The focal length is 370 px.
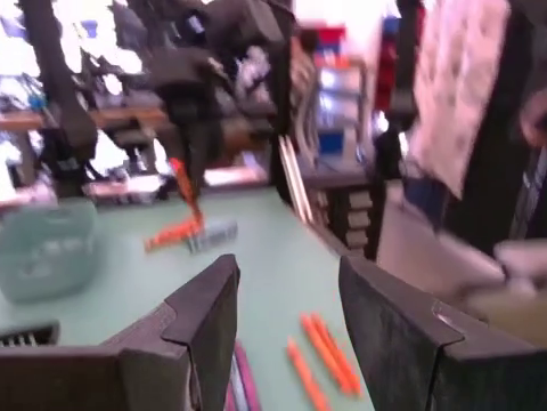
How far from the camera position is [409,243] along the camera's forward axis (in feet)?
7.808

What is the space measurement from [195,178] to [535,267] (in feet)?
1.807

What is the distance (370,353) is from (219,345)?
1.36 inches

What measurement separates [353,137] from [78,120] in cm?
363.1

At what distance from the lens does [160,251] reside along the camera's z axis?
48.7cm

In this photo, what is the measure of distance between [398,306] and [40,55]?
628 millimetres

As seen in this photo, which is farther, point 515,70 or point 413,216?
point 413,216

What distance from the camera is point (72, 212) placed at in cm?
49.1

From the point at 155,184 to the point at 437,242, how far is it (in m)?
2.171

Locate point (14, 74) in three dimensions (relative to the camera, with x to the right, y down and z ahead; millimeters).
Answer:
(-2198, -1106, 2995)

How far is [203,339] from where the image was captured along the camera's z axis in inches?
2.56

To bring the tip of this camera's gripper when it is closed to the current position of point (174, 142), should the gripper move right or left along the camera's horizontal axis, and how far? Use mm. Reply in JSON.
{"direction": "left", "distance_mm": 108}

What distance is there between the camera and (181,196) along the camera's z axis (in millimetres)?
652

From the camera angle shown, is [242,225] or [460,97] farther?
[460,97]

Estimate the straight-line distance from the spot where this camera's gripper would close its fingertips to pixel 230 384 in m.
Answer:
0.220

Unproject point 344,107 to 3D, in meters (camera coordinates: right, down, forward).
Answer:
(0.720, -0.995, 3.828)

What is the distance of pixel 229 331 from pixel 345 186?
65.6 centimetres

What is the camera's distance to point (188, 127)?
0.391 m

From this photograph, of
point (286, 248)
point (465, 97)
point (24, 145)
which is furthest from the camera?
point (465, 97)

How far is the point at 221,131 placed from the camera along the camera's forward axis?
386 mm

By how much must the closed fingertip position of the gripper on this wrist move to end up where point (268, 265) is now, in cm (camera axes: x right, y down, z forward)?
(-1.1, 5.5, 35.4)

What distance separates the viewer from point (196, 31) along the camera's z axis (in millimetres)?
405

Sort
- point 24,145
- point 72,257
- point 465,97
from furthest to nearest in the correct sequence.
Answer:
point 465,97 > point 24,145 > point 72,257

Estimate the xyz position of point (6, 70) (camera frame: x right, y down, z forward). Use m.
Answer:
(-2.246, -1.135, 2.964)

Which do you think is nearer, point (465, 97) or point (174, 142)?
point (174, 142)

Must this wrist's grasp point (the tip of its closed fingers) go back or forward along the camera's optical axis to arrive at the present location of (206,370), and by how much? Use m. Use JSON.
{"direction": "back", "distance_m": 0.041}

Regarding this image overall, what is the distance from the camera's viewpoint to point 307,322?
0.361 metres
